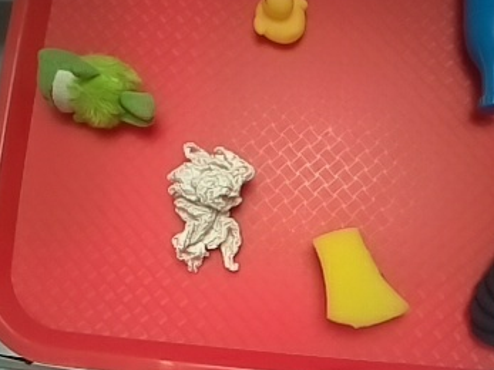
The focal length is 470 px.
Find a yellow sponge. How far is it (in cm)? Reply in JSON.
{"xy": [355, 281], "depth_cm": 25.4}
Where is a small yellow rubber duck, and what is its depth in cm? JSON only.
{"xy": [281, 16], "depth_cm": 27.8}
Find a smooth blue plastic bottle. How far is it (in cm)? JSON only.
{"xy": [491, 16], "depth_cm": 26.6}
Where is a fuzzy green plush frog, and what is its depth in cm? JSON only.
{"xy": [96, 90], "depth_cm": 26.1}
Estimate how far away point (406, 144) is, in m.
0.289
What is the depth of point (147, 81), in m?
0.296
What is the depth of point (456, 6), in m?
0.296
